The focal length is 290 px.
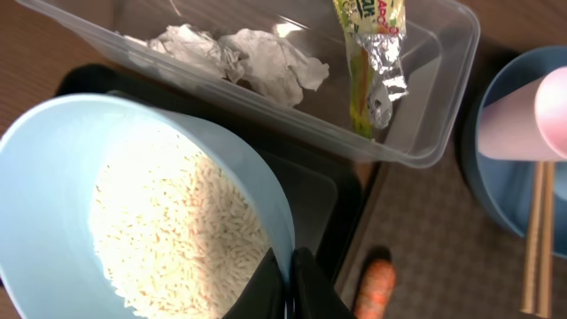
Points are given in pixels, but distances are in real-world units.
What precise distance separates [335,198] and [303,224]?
4.0cm

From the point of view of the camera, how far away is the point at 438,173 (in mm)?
299

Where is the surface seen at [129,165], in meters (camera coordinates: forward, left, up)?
(0.133, 0.073, -0.002)

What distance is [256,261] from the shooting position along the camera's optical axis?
13.3 centimetres

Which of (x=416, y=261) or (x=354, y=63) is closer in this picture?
(x=354, y=63)

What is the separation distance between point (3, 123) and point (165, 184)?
0.241 meters

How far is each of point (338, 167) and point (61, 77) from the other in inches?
11.02

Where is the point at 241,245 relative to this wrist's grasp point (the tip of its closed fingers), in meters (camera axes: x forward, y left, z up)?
(0.038, 0.020, -0.006)

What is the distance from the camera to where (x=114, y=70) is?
27.6 cm

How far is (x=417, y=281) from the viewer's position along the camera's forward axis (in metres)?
0.285

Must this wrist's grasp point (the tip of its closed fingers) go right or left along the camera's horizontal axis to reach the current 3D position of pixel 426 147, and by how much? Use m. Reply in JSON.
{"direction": "right", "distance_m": 0.104}

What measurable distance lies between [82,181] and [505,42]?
0.422m

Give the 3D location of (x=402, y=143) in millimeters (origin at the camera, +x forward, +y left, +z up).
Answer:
(250, -102, 14)

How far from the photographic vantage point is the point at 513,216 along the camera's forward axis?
296mm

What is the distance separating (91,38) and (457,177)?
0.361 m

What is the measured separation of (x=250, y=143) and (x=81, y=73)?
17.5cm

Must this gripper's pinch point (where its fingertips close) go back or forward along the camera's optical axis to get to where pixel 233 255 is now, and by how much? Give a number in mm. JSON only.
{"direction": "forward", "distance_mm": 40}

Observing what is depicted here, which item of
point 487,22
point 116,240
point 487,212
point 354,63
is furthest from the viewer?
point 487,22

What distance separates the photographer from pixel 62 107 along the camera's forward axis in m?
0.098

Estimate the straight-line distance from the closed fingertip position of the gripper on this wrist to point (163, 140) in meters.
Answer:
0.076

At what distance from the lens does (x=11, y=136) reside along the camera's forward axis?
0.316 ft

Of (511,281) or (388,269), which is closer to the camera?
(388,269)

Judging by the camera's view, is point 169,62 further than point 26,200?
Yes

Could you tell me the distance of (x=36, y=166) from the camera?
111 millimetres

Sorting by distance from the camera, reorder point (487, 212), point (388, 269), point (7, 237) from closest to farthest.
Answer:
1. point (7, 237)
2. point (388, 269)
3. point (487, 212)

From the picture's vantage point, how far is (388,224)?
0.288 meters

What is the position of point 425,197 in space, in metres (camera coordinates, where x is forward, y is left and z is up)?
(0.295, -0.144, -0.038)
